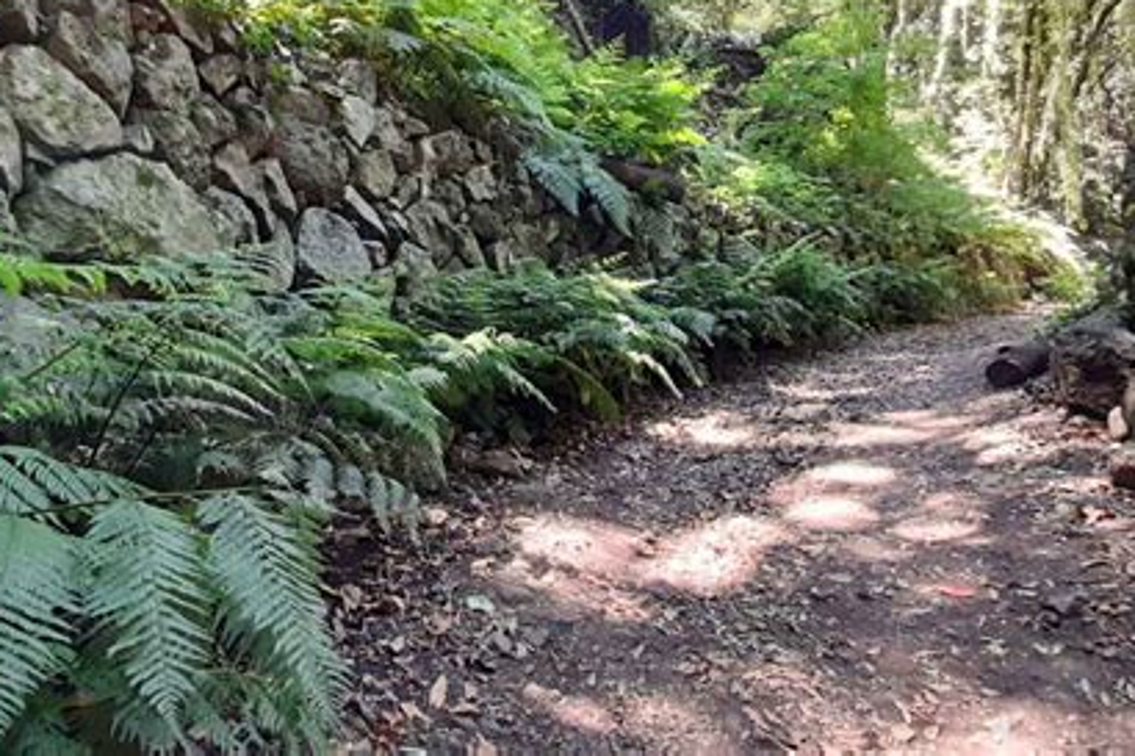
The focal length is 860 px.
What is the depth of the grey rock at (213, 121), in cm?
362.4
